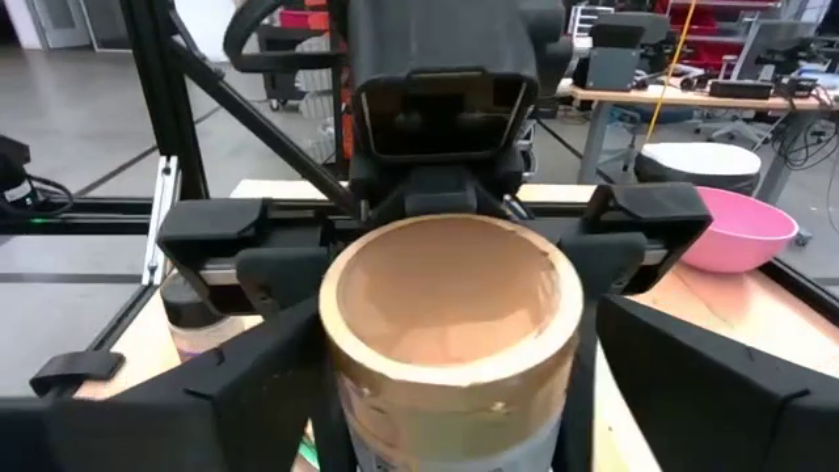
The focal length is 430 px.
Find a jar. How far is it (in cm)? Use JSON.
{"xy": [451, 315], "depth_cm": 11.7}
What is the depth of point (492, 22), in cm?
10.8
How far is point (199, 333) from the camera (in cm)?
28.0
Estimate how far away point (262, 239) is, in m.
0.135
